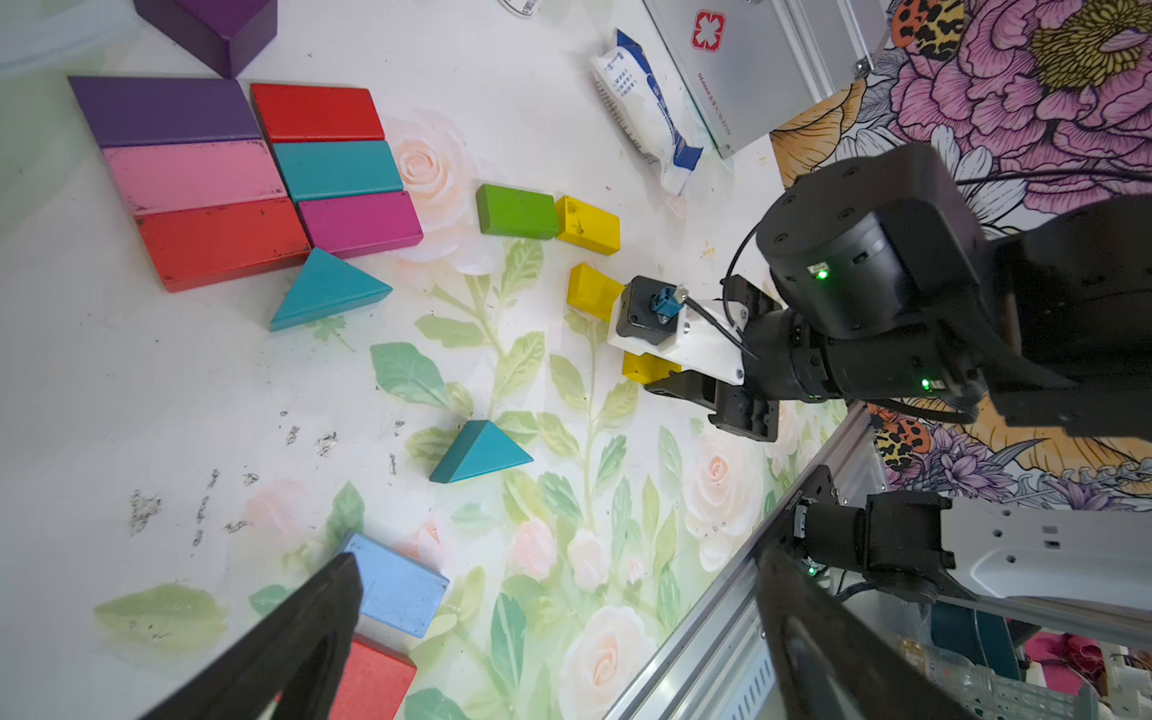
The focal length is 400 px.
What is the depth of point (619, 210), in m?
0.382
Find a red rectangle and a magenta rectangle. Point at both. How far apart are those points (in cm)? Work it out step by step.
Red rectangle: at (221, 243), depth ~ 19.0 cm
Magenta rectangle: at (362, 221), depth ~ 23.0 cm
Difference in the image plane ~ 5.1 cm
Depth difference = 23.0 - 19.0 = 4.0 cm
Straight-line distance = sqrt(difference in the image plane**2 + depth difference**2) = sqrt(5.1**2 + 4.0**2) = 6.5 cm
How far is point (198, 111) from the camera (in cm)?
19.3
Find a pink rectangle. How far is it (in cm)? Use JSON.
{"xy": [194, 174], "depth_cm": 18.8}
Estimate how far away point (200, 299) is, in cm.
19.3
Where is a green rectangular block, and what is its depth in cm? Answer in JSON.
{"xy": [516, 212], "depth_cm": 29.5}
